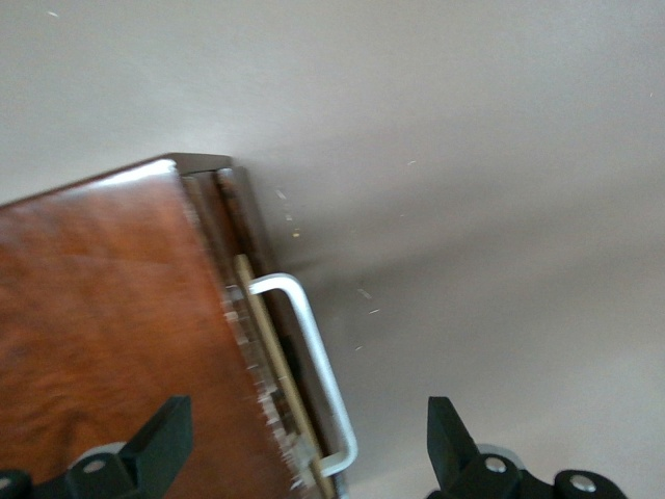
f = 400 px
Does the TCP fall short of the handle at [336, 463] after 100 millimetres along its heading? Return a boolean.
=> true
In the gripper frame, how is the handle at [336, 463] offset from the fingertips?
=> right 1.0 centimetres / down 10.8 centimetres / forward 13.0 centimetres
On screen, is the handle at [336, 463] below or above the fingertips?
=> below
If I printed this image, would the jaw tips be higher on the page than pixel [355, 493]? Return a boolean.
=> true
